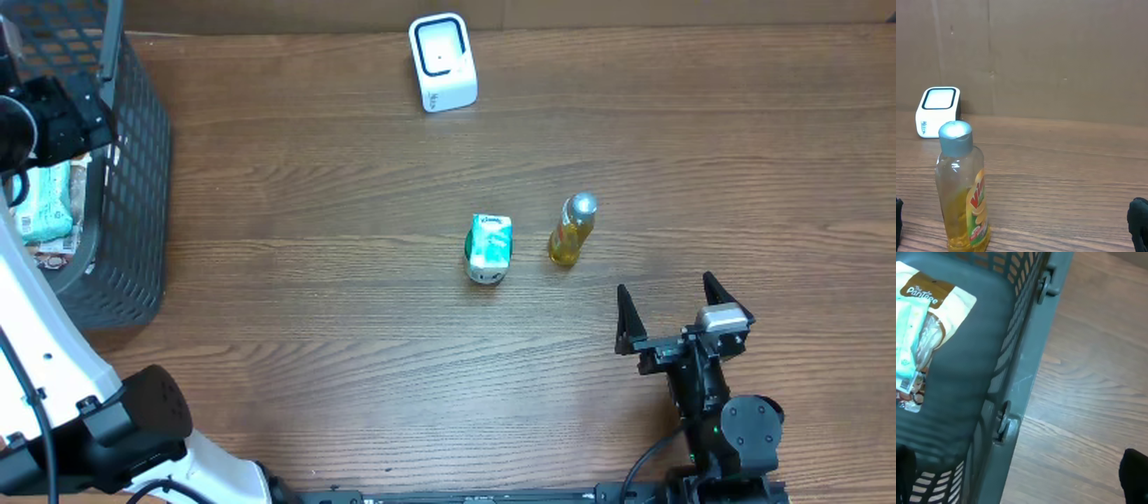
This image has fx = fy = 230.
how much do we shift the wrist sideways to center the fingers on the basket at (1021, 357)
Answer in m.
0.005 to the right
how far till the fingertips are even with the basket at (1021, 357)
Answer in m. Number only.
0.081
